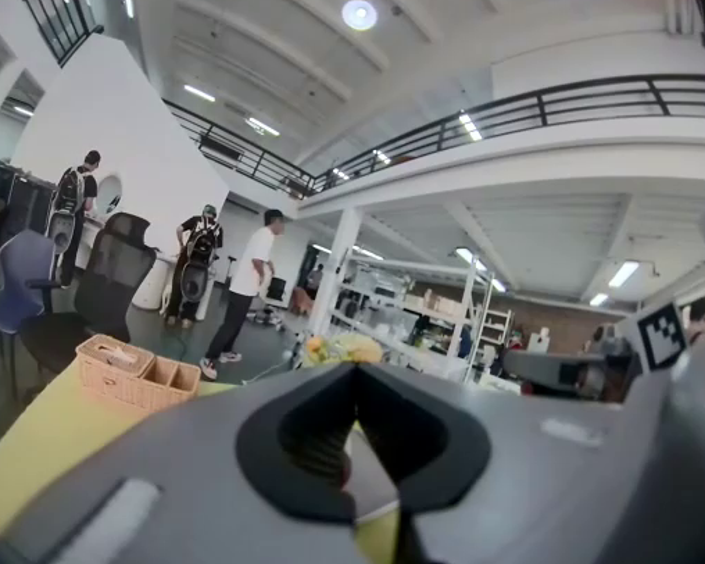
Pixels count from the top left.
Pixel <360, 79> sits 4.24m from the camera.
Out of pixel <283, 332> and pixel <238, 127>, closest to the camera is pixel <283, 332>.
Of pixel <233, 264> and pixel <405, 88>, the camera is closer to pixel <405, 88>.
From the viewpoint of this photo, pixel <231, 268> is 5.14m away.
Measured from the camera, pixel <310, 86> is 4.53m away.
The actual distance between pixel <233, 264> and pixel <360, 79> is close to 6.21m.
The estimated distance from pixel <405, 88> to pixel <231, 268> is 6.07m.
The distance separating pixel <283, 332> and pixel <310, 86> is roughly 6.62m.
